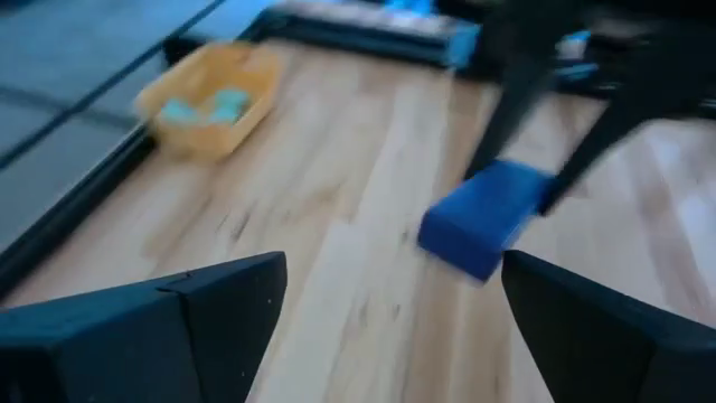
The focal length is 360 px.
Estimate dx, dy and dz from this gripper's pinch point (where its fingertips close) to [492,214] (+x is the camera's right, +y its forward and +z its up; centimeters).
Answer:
(3.4, 1.2, 1.6)

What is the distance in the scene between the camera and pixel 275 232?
0.35m

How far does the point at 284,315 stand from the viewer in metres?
0.30

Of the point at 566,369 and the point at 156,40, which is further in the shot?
the point at 156,40

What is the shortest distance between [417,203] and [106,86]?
2.16m

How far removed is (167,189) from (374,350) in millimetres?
266

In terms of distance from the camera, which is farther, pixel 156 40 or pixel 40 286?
pixel 156 40

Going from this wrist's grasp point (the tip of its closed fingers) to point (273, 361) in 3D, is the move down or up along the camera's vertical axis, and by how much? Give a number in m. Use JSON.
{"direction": "down", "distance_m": 0.099}

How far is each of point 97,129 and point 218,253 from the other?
1774mm

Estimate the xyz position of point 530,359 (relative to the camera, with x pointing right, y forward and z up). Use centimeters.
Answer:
(13.3, 28.3, -12.2)

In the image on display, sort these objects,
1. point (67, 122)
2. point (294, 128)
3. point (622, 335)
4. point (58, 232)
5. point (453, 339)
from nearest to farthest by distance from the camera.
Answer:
point (622, 335), point (453, 339), point (58, 232), point (294, 128), point (67, 122)

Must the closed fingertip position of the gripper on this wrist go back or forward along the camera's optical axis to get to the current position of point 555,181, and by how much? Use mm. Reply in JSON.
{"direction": "forward", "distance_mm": 33}

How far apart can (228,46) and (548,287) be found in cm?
48.3

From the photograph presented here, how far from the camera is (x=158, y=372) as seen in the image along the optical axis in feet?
0.17

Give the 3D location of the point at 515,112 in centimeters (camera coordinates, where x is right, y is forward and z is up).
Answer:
(6.3, 14.8, 3.8)

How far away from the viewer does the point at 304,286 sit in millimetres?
315

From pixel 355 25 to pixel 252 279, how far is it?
24.12 inches

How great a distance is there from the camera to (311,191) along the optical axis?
0.39 meters

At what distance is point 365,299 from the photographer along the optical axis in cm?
31.0

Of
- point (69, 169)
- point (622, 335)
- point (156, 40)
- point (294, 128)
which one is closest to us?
point (622, 335)

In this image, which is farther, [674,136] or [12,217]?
[12,217]

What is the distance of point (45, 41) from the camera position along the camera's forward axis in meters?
2.14

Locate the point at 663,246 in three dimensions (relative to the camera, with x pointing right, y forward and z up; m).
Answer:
(0.304, 0.360, -0.042)

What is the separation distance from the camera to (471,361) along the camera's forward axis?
0.28 m

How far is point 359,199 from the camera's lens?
382 millimetres

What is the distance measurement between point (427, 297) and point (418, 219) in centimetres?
8.4

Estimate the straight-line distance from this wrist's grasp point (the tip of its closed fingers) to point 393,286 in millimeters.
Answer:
216
